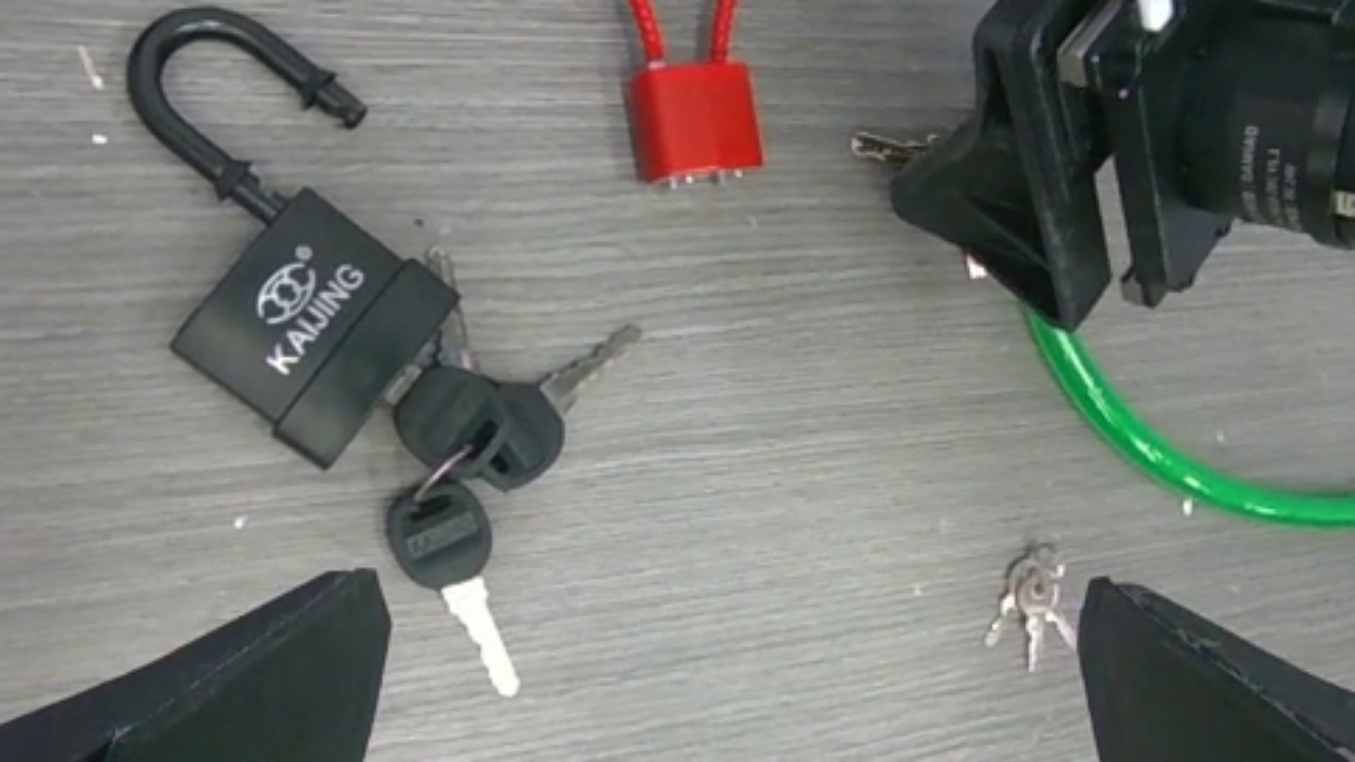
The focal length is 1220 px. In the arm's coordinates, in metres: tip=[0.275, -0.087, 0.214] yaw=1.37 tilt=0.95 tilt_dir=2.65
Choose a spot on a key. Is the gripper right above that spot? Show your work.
Key: pixel (439, 532)
Where the gripper would land: (460, 524)
Offset right in the picture ≈ -0.005 m
Offset up in the picture ≈ -0.002 m
Picture right, in the arm's axes = (cos(yaw), sin(yaw)) = (cos(1.37), sin(1.37)) = (0.199, 0.980)
Picture up, in the arm's axes = (-sin(yaw), cos(yaw)) = (-0.980, 0.199)
Move = offset right · picture right + offset up · picture up = -0.005 · (0.199, 0.980) + (-0.002) · (-0.980, 0.199) = (0.001, -0.005) m
Target = tip + move = (0.275, -0.087) + (0.001, -0.005) = (0.276, -0.092) m
Distance to move = √(0.001² + (-0.005)²) = 0.005 m
Lined up (within 0.02 m)? 0.005 < 0.02, so yes
